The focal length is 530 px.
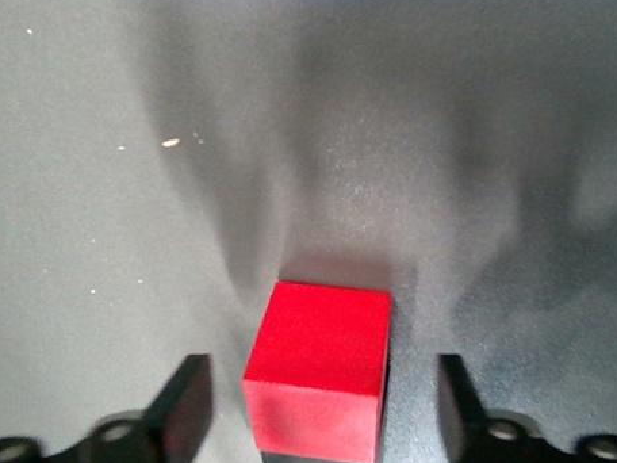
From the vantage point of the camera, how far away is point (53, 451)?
27.7 centimetres

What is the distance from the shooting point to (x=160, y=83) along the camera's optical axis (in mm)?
121

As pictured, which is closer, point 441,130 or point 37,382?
point 441,130

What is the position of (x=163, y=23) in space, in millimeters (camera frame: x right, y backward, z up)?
(-31, -111, 44)

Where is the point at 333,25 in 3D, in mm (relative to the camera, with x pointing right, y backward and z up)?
(5, -102, 41)

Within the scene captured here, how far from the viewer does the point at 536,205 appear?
0.381ft

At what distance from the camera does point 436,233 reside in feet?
0.421

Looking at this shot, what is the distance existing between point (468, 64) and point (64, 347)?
0.596 ft

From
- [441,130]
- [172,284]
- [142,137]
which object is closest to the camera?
[441,130]

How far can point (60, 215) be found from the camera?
0.524ft

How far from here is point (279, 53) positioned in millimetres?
109

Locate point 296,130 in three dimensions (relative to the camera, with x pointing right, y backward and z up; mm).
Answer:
(-3, -120, 23)

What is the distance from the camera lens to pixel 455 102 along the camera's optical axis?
0.346 ft

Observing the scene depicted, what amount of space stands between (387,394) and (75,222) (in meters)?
0.112

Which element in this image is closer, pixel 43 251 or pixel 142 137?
pixel 142 137

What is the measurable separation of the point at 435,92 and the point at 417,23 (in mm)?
15

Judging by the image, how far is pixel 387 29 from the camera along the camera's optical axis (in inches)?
3.92

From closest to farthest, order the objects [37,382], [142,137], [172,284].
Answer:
[142,137] → [172,284] → [37,382]

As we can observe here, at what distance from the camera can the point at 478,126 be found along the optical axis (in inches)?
4.24

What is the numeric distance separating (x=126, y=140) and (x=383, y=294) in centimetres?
7.9

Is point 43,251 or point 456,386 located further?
point 43,251

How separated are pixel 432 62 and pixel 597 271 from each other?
6.7 cm

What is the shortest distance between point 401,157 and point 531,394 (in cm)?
9.2
